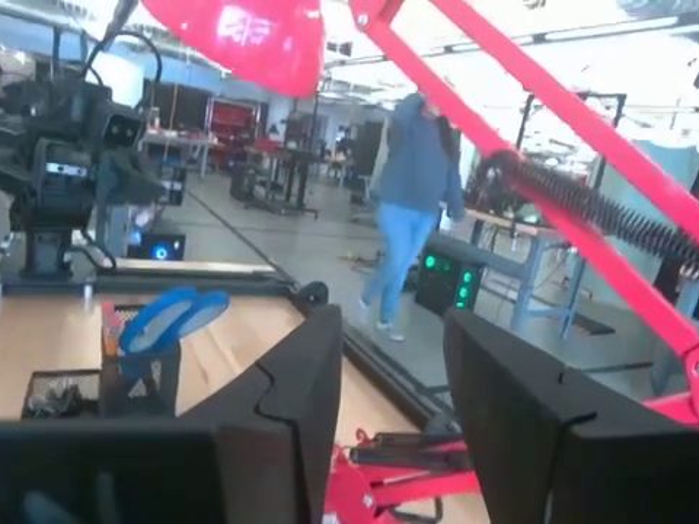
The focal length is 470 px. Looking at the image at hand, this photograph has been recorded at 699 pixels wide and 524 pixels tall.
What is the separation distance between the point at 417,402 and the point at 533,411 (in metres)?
0.49

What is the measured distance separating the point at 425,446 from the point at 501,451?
208mm

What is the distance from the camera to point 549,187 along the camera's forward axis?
208 millimetres

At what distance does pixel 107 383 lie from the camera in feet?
1.15

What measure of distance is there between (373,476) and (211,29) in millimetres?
284

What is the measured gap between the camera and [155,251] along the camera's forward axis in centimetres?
309.8

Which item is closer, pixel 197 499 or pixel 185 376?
pixel 197 499

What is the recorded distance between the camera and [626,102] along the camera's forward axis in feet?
13.42

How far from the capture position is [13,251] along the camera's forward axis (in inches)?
27.12

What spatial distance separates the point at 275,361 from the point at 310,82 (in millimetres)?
269

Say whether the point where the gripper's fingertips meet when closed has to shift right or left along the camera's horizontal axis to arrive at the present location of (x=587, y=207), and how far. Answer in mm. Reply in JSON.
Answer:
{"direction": "right", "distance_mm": 92}

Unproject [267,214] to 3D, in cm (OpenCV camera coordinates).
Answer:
(-89.2, -51.4, 510.2)

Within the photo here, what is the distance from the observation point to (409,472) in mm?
269

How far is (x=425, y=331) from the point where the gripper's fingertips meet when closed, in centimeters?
382.9

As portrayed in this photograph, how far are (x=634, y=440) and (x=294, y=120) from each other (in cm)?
519.5

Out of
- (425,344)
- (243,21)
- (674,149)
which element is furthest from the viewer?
(674,149)

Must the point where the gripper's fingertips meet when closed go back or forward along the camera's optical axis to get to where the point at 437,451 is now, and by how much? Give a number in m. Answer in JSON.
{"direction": "forward", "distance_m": 0.154}

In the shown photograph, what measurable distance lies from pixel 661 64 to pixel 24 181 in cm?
480.2

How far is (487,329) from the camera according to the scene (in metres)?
0.09

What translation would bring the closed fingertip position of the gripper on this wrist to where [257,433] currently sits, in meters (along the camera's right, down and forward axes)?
(-0.020, -0.001, -0.062)

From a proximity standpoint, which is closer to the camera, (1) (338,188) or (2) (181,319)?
(2) (181,319)

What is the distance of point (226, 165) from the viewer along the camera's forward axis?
16.393ft

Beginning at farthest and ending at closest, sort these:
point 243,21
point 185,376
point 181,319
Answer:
point 185,376 > point 181,319 > point 243,21

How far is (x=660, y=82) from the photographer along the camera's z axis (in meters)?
3.99

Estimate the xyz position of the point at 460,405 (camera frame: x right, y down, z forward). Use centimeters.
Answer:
(2.2, 2.9, 9.4)

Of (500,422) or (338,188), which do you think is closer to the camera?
(500,422)

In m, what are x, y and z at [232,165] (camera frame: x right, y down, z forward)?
(-1.250, -1.033, 5.004)
